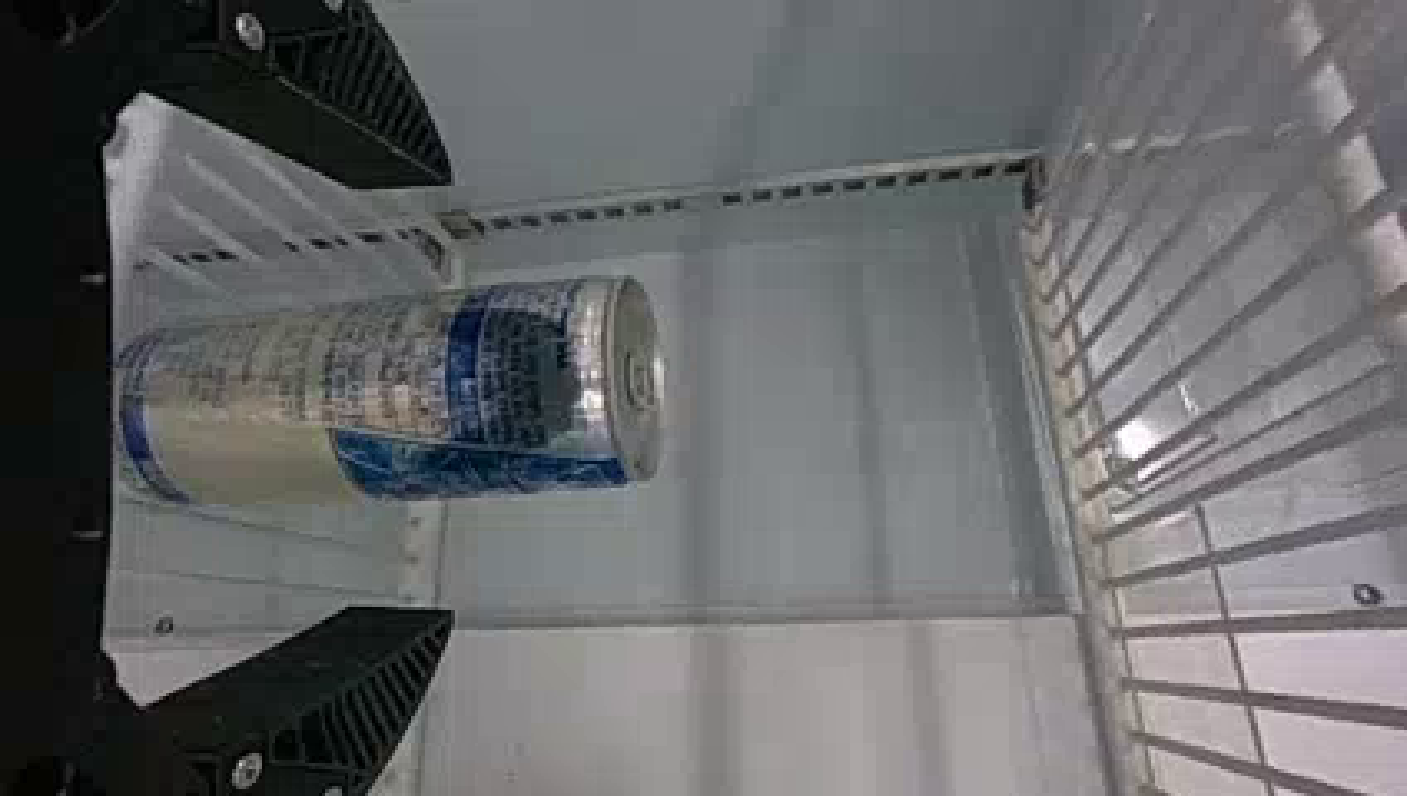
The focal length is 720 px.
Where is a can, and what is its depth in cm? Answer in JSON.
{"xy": [462, 393], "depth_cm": 15.9}
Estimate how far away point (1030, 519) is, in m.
0.302
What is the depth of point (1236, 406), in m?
0.165
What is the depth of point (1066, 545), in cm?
28.7
